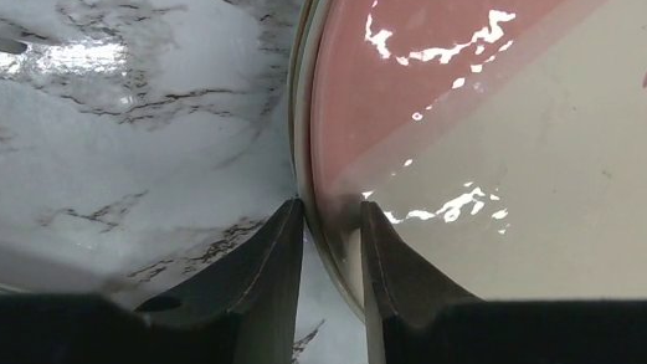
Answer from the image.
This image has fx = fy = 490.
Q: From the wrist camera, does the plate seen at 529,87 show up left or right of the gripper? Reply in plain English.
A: To reach the plate seen at 529,87, the hand has to go right.
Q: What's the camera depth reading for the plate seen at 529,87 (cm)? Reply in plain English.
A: The estimated depth of the plate seen at 529,87 from the camera is 16.1 centimeters.
